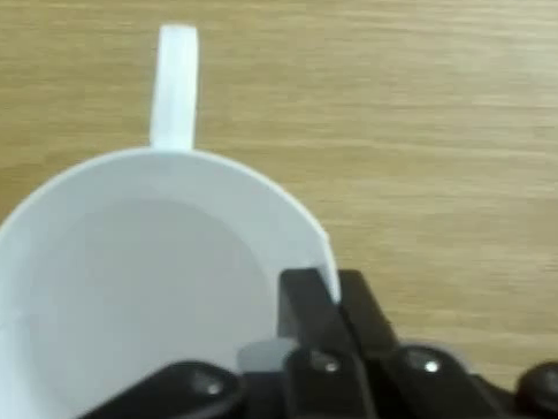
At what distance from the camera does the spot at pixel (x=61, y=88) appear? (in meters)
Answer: Around 0.281 m.
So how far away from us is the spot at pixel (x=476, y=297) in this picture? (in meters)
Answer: Around 0.294 m.
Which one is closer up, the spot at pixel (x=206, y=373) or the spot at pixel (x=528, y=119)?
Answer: The spot at pixel (x=206, y=373).
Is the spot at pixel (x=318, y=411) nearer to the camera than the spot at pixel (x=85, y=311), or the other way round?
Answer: The spot at pixel (x=318, y=411).
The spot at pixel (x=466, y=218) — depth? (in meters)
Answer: Around 0.295 m.
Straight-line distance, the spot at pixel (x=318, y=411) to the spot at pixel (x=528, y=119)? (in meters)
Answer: Around 0.211 m.
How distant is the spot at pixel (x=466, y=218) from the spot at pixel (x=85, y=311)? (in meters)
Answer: Around 0.155 m.
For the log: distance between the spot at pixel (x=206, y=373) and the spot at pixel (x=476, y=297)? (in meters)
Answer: Around 0.190 m.
